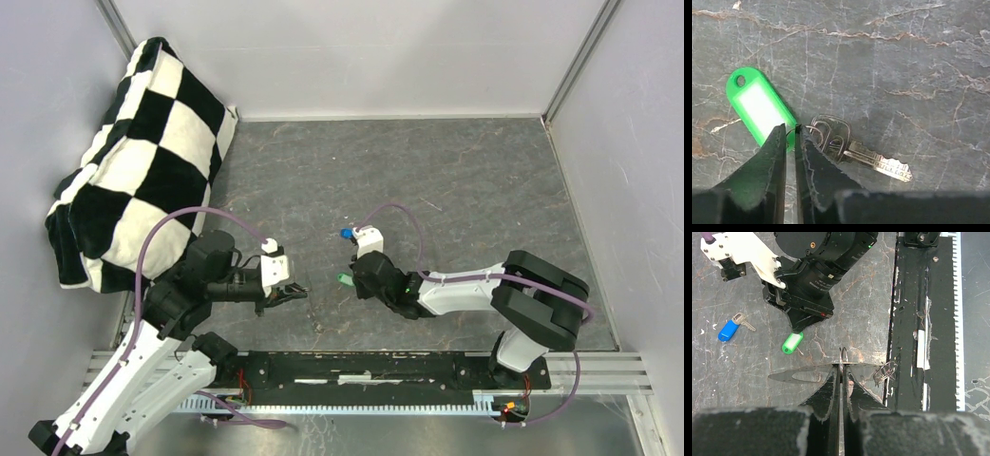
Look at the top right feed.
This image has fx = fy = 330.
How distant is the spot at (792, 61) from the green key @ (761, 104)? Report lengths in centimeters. 2.6cm
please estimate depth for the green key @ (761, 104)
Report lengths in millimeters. I'd say 155mm.
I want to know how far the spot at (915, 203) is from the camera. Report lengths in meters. The camera is 0.035m from the spot at (915, 203).
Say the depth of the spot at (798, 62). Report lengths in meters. 0.159m, roughly.
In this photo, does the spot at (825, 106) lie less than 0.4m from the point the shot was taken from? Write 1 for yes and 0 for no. 1
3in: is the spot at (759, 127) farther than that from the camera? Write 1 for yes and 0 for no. 1
